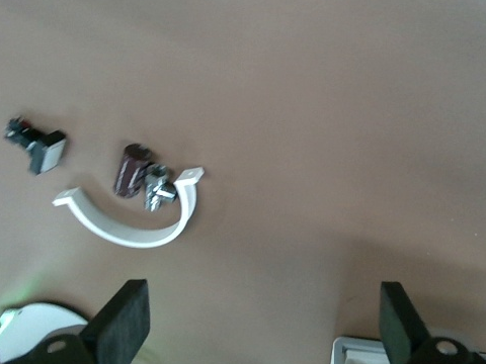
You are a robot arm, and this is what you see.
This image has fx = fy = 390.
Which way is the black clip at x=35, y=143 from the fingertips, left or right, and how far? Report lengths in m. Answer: 0.271 m to the left
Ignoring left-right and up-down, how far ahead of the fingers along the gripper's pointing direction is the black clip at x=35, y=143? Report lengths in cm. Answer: 27.4 cm
